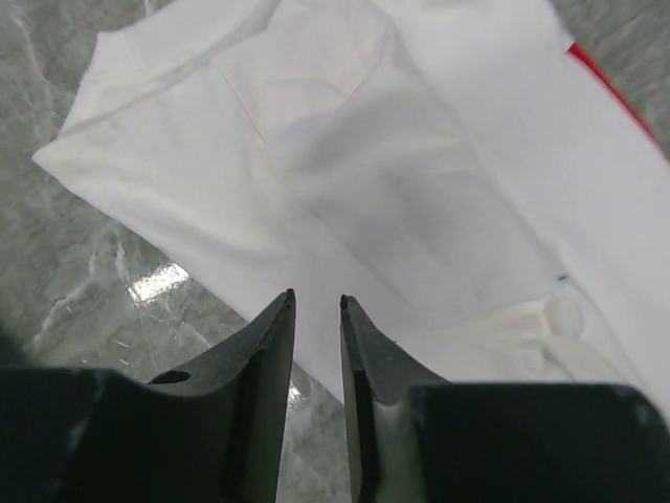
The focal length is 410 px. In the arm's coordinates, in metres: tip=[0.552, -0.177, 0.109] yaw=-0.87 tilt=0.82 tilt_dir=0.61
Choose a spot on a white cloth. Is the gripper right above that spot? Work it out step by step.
White cloth: at (415, 157)
Where the gripper would land: (309, 273)
Offset right in the picture ≈ 0.060 m
Offset up in the picture ≈ 0.068 m
Picture right, in the arm's axes = (cos(yaw), sin(yaw)) = (cos(-0.87), sin(-0.87)) = (0.645, -0.764)
Picture up, in the arm's axes = (-sin(yaw), cos(yaw)) = (0.764, 0.645)
Move = offset right · picture right + offset up · picture up = 0.060 · (0.645, -0.764) + 0.068 · (0.764, 0.645) = (0.091, -0.002) m
Target = tip + move = (0.552, -0.177) + (0.091, -0.002) = (0.643, -0.179) m
Length of the move = √(0.091² + (-0.002)²) = 0.091 m
Lined up (within 0.02 m)? 0.091 ≥ 0.02, so no
